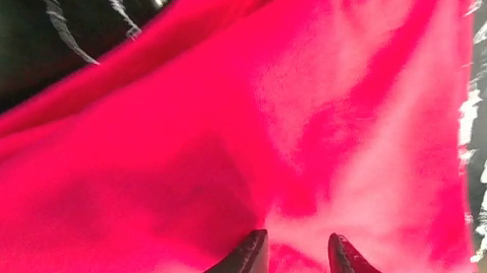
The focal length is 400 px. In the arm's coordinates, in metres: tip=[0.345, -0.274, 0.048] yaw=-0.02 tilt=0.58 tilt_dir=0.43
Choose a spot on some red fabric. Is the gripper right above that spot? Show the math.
Red fabric: pixel (289, 96)
Spot straight below the gripper: (288, 228)
Offset right in the picture ≈ 0.003 m
Offset up in the picture ≈ 0.052 m
Picture right, in the arm's axes = (cos(yaw), sin(yaw)) = (cos(-0.02), sin(-0.02)) = (1.000, -0.020)
Picture up, in the arm's axes = (-sin(yaw), cos(yaw)) = (0.020, 1.000)
Move = offset right × picture right + offset up × picture up = 0.003 × (1.000, -0.020) + 0.052 × (0.020, 1.000) = (0.004, 0.052) m
New position = tip + move = (0.345, -0.274) + (0.004, 0.052) = (0.349, -0.222) m
Length of the move = √(0.004² + 0.052²) = 0.052 m
Lined up (within 0.02 m)? 0.052 ≥ 0.02, so no
